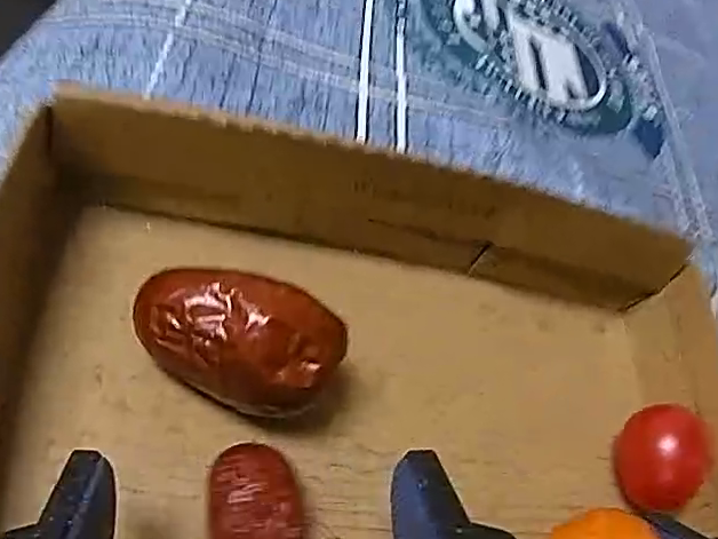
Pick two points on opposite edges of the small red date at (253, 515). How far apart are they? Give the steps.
Real size ~ 2.1 cm
Edge pixels: (206, 518), (309, 513)
Size in pixels = sqrt((309 - 206)**2 + (518 - 513)**2) = 103 px
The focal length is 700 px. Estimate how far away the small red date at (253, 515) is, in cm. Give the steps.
Distance from the camera = focal length * real size / size in pixels = 700 * 2.1 / 103 = 14.3 cm
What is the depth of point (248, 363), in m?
0.146
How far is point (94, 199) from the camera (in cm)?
18.3
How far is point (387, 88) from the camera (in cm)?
25.3
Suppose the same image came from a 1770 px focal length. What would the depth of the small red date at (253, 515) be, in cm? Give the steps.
Distance from the camera = focal length * real size / size in pixels = 1770 * 2.1 / 103 = 36.1 cm
